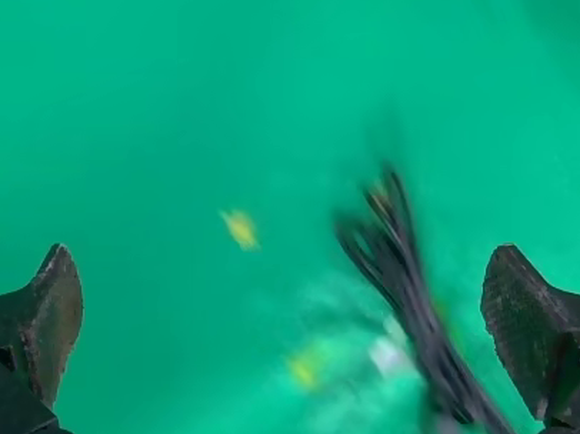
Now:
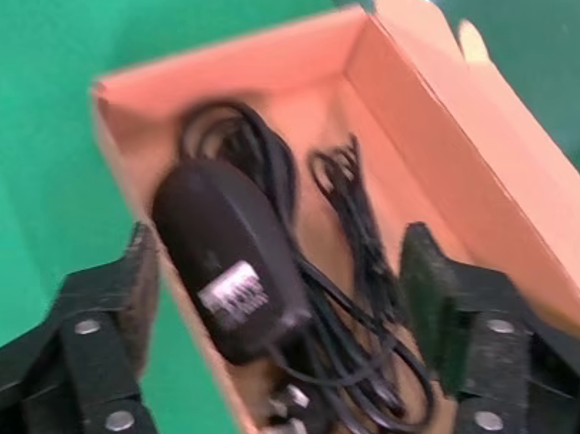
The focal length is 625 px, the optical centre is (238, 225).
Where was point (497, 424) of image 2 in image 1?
on the gripper
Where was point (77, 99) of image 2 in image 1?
out of view
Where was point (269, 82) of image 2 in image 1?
out of view
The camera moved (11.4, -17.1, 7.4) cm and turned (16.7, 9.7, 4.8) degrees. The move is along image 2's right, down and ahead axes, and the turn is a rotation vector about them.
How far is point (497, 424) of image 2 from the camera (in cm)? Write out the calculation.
Same point in image 1: it moves with the camera, so can't triangulate
Estimated depth ≈ 8.9 cm
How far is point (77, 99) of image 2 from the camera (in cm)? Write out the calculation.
Same point in image 1: out of view, so can't triangulate
Estimated depth ≈ 40.0 cm
